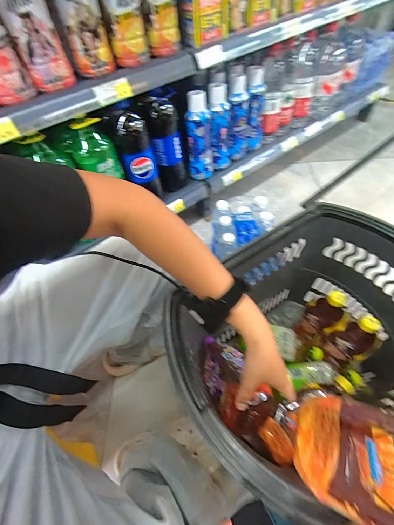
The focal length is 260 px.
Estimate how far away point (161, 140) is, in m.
0.80
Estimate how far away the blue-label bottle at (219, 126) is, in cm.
89.4
